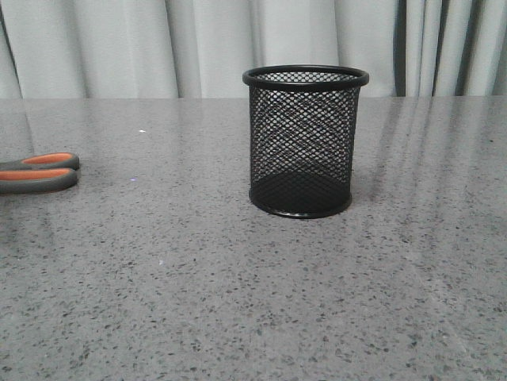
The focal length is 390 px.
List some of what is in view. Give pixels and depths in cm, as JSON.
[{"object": "grey-white curtain", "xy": [66, 48], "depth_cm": 64.0}, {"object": "black mesh pen bucket", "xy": [303, 148], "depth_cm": 25.9}]
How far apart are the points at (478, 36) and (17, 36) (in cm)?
77.0
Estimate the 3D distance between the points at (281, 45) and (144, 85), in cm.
24.0
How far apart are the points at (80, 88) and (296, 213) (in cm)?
54.5
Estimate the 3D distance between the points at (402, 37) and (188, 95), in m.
0.426
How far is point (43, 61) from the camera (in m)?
0.645
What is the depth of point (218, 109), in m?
0.681
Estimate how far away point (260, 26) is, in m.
0.683
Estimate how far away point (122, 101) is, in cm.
70.8
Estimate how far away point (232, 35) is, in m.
0.635
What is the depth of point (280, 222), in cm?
28.0
